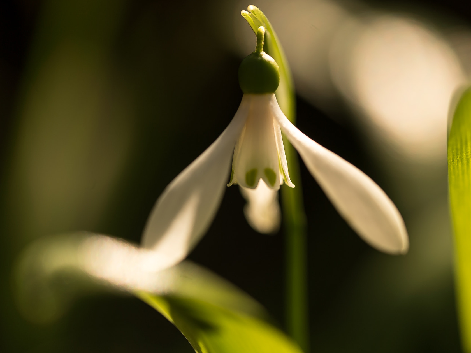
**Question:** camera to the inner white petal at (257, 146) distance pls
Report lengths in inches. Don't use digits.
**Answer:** Three inches

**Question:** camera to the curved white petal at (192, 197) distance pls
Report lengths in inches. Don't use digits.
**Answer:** Three inches

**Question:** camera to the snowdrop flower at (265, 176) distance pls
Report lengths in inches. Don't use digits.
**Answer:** Three inches

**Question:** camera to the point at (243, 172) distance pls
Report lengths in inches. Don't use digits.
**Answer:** Three inches

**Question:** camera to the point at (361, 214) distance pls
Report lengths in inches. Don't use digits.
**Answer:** Three inches

